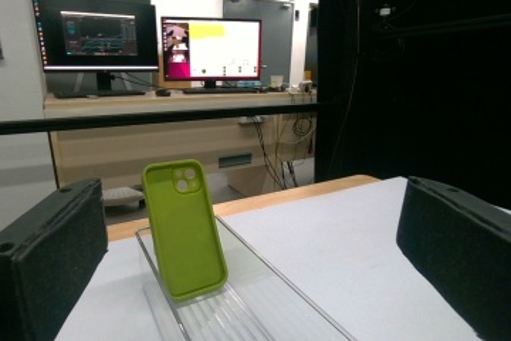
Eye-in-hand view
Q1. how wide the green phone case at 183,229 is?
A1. 7.5 cm

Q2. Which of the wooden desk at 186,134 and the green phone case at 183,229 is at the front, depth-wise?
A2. The green phone case

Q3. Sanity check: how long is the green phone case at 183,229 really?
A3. 15.4 cm

